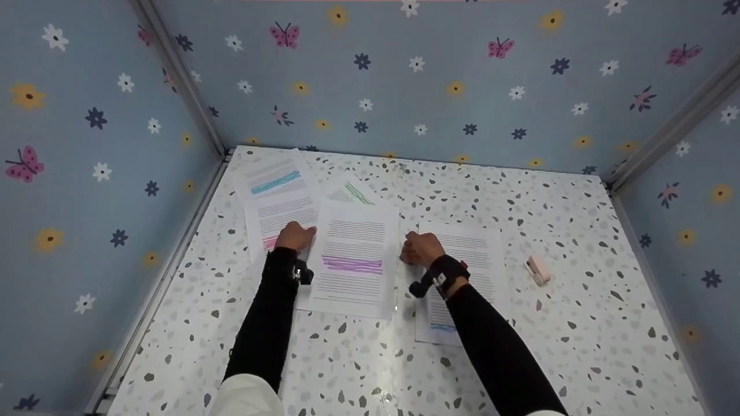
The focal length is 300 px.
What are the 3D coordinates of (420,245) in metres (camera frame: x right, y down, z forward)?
(0.086, 0.069, 0.624)

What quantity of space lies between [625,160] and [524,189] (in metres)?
0.30

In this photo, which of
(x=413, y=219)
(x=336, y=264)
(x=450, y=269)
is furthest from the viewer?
(x=413, y=219)

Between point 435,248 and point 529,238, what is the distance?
1.048 ft

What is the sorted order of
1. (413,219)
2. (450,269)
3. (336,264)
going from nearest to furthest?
(450,269), (336,264), (413,219)

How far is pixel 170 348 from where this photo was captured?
60.3cm

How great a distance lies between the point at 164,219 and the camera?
756mm

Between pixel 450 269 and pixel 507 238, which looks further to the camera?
pixel 507 238

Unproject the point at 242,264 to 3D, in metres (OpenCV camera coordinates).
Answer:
(-0.317, 0.123, 0.707)

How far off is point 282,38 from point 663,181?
3.275ft

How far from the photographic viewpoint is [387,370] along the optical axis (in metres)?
0.59

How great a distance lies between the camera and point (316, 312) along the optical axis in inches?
25.65

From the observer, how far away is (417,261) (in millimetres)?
721

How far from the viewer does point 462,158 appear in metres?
0.91

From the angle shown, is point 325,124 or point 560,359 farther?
point 325,124

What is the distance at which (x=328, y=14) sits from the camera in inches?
24.69

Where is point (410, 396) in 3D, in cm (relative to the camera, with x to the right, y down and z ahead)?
(6.1, 34.6, 57.1)

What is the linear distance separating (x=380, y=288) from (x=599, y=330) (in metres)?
0.48

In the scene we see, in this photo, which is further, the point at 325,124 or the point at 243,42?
the point at 325,124

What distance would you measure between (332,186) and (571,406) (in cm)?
71.7

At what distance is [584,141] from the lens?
824 mm

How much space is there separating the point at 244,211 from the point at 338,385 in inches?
18.91

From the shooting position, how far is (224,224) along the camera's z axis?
2.535ft
